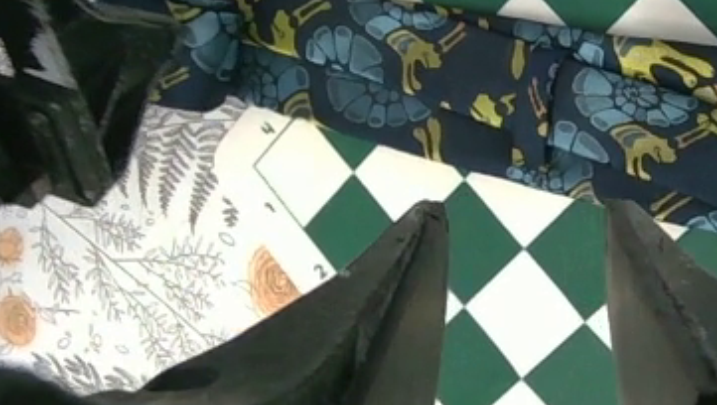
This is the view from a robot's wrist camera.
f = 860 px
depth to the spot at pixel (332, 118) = 37 centimetres
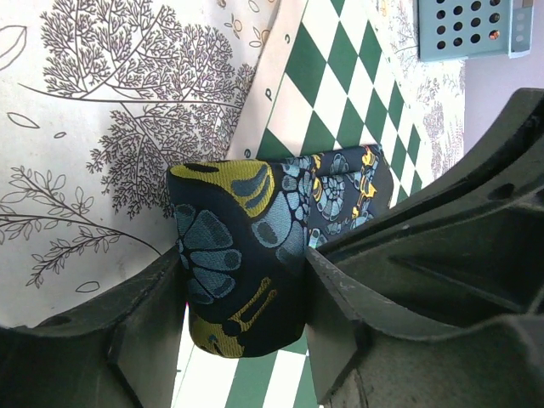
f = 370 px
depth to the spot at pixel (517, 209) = 13 centimetres
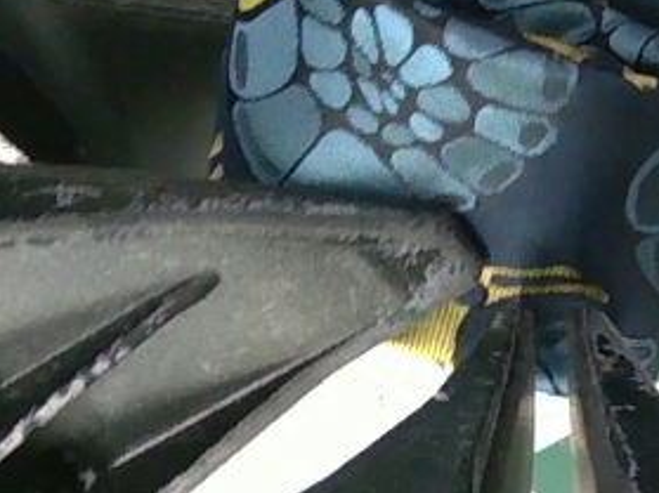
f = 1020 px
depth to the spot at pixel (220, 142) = 15 centimetres
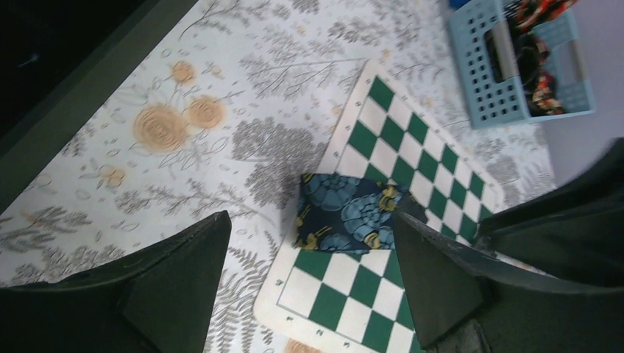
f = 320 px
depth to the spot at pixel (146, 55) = 26 centimetres
